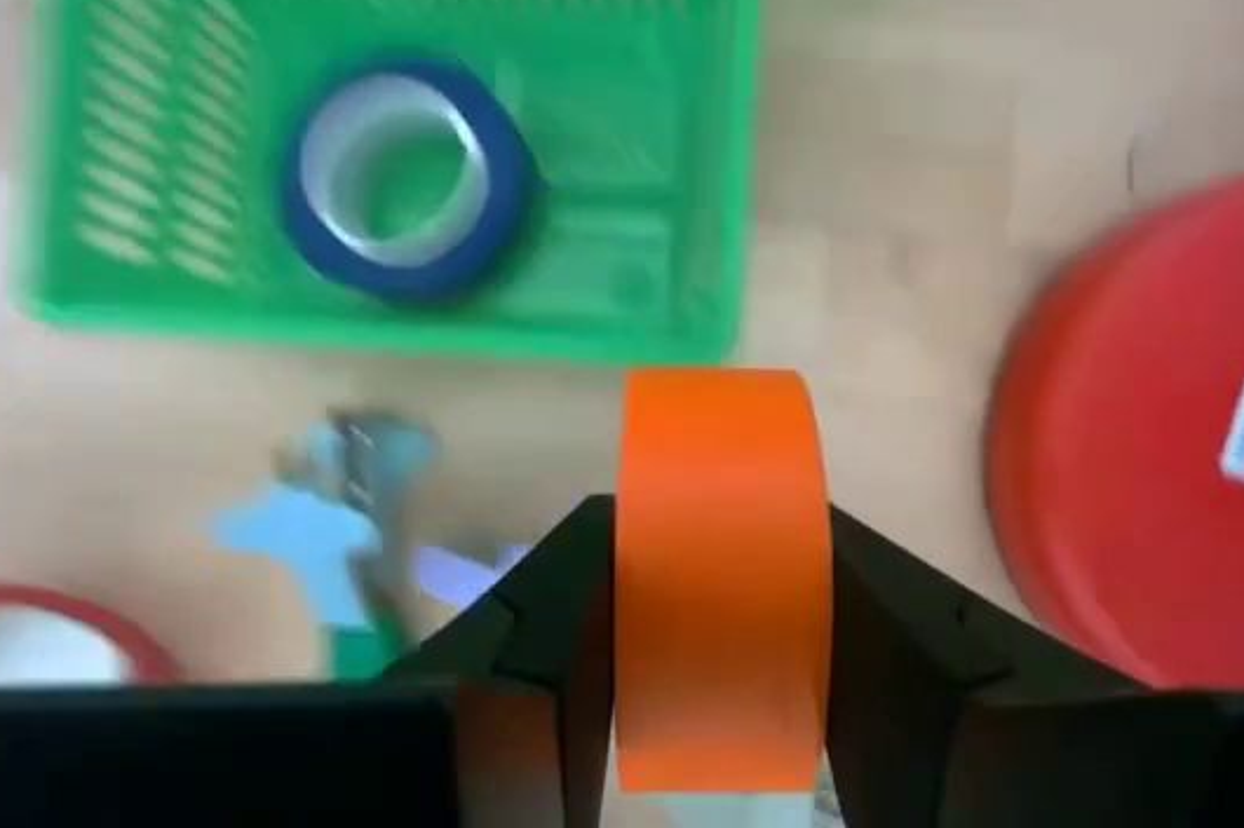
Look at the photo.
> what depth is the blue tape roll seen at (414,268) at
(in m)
approx. 0.192 m
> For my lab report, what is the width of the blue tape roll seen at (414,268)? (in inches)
approx. 2.5 in
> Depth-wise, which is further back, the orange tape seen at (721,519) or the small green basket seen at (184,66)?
the small green basket
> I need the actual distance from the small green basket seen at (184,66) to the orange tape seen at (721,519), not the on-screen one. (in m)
approx. 0.189 m
